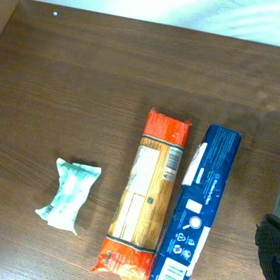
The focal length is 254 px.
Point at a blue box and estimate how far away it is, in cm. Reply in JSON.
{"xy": [199, 206], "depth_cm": 37.8}
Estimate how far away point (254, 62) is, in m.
0.514
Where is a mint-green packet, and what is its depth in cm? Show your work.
Pixel: (70, 194)
Edge pixels: (54, 227), (79, 164)
Apparent size = √((79 − 54)² + (227 − 164)²) = 68 px
Real size ≈ 11.6 cm
Distance from the camera = focal length × real size / apparent size = 254 × 11.6 / 68 = 43.3 cm
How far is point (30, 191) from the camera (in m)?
0.483
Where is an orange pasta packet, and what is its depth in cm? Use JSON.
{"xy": [148, 194], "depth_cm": 42.7}
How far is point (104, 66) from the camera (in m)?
0.547
